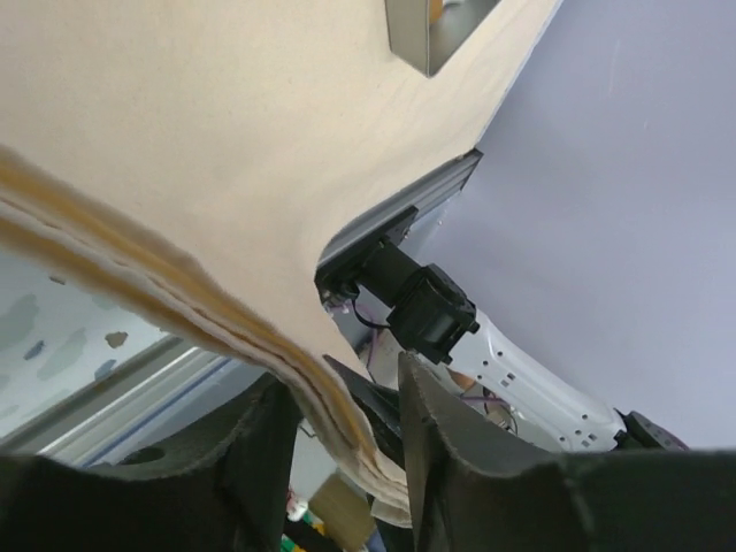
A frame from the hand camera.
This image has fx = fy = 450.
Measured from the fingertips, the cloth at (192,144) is 127 mm away.
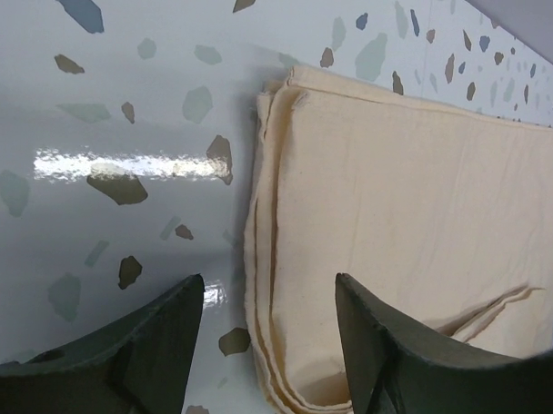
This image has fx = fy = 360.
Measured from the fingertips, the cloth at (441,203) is 180 mm away.
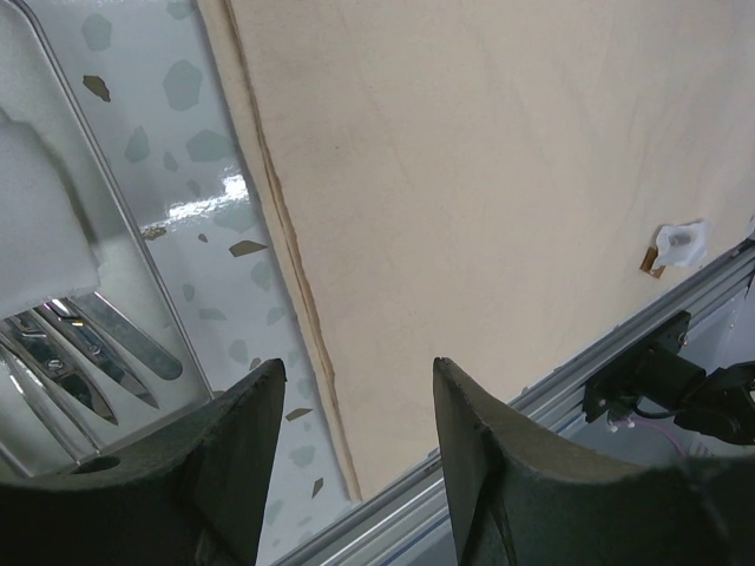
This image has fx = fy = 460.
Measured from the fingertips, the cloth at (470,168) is 177 mm away.
